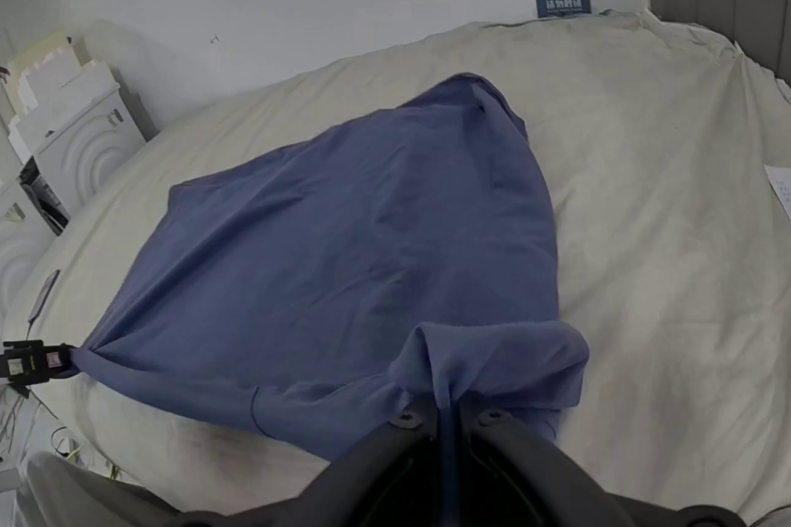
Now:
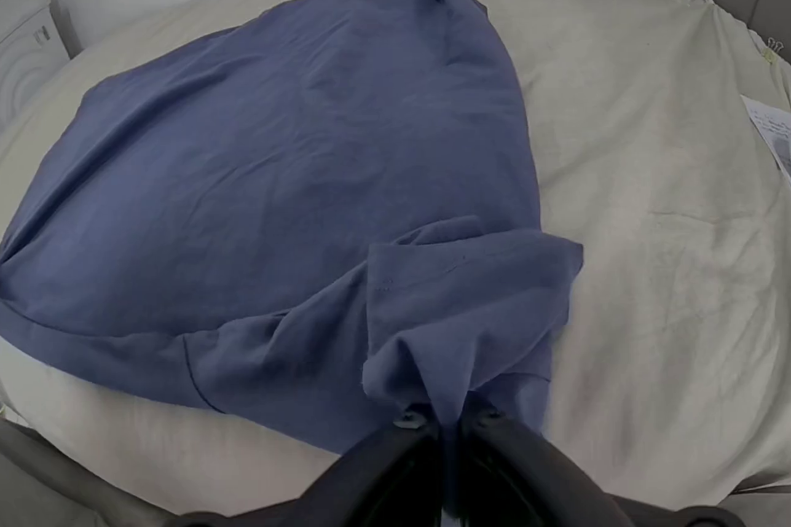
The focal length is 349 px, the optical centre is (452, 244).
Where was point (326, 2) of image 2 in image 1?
[383, 121]
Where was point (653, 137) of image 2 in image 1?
[671, 244]
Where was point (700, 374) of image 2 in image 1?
[687, 463]
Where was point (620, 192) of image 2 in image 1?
[634, 308]
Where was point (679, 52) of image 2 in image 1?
[705, 132]
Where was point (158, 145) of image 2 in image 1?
[252, 261]
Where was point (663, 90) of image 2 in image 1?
[686, 185]
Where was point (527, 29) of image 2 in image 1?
[562, 134]
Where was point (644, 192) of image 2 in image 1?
[656, 304]
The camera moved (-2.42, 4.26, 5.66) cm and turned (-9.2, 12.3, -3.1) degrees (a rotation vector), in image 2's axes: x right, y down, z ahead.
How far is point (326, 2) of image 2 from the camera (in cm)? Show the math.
Same point in image 1: (383, 121)
Lens distortion: too large to triangulate
Estimated depth ~ 32.0 cm
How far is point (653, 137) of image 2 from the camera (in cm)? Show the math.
Same point in image 1: (671, 244)
Lens distortion: too large to triangulate
Estimated depth ~ 21.7 cm
